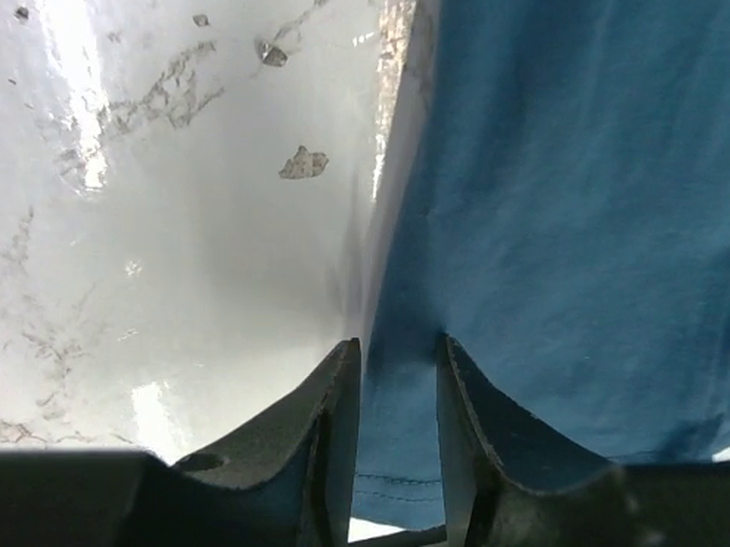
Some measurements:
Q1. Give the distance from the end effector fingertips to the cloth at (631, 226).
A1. Approx. 78 mm.

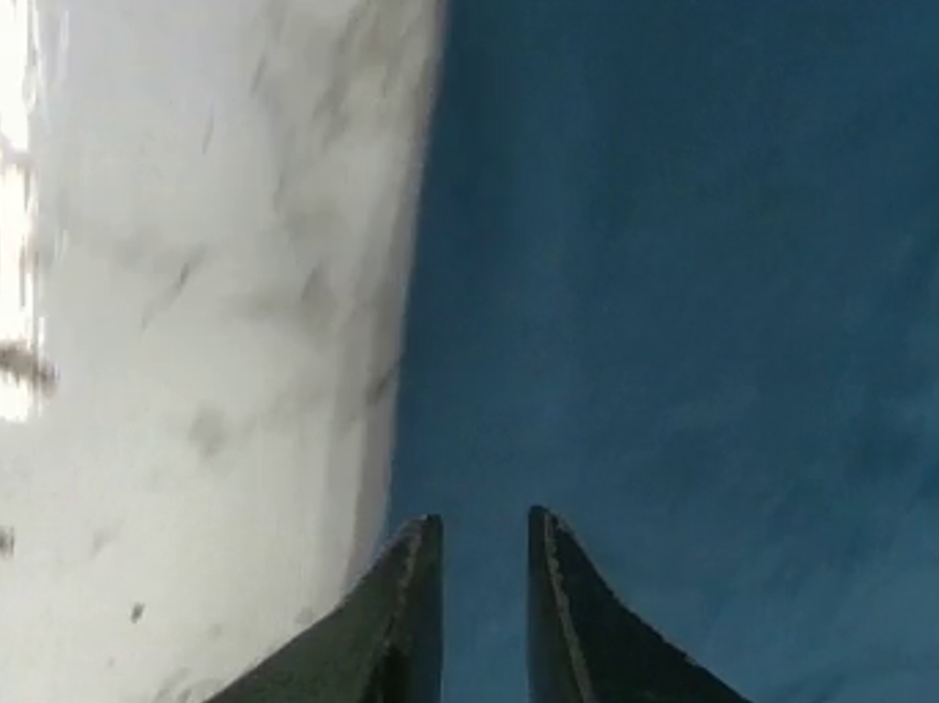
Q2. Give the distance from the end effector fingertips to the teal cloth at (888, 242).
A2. Approx. 103 mm.

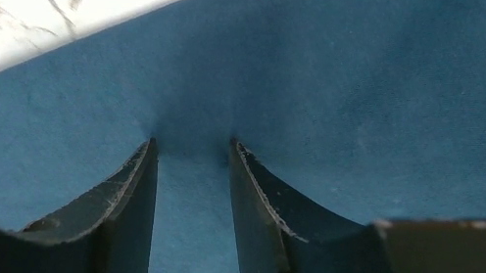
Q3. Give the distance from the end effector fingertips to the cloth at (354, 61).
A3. Approx. 67 mm.

